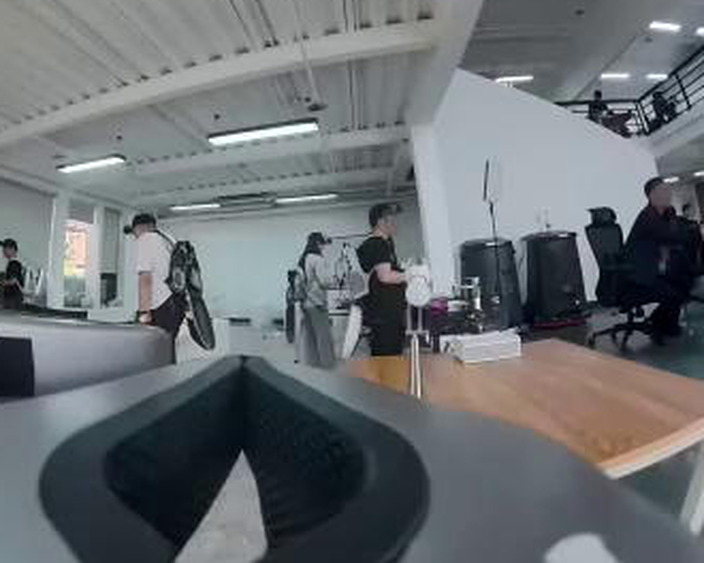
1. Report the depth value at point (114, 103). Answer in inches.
84.5 in
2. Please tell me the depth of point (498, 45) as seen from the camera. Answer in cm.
723.1 cm
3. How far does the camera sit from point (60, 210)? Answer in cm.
385.2 cm
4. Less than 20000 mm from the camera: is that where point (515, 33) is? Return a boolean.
true
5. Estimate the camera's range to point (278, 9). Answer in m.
1.744 m
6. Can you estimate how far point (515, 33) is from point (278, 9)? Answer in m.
8.481 m
